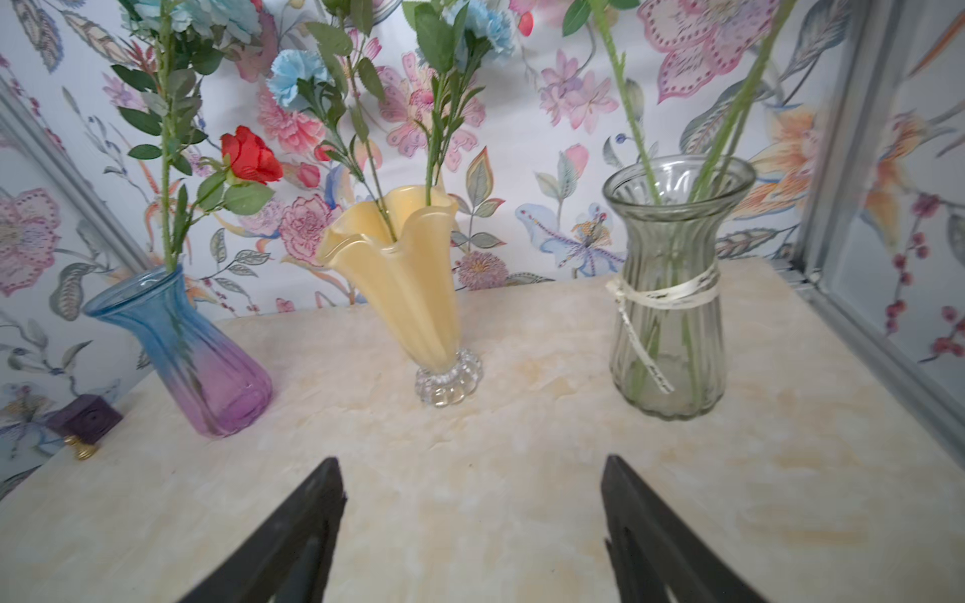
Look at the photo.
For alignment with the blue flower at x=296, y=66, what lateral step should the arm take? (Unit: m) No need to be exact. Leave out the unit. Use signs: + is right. -0.20
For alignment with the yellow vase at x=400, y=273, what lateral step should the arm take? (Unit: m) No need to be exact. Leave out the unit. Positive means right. -0.07
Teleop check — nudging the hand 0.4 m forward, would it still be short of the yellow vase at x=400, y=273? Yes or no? No.
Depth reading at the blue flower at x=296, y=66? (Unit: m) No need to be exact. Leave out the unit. 0.37
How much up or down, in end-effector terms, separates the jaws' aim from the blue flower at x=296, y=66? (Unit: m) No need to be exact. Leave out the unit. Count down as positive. -0.13
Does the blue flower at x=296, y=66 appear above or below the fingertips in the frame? Above.
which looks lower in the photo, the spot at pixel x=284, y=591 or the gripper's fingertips The spot at pixel x=284, y=591.
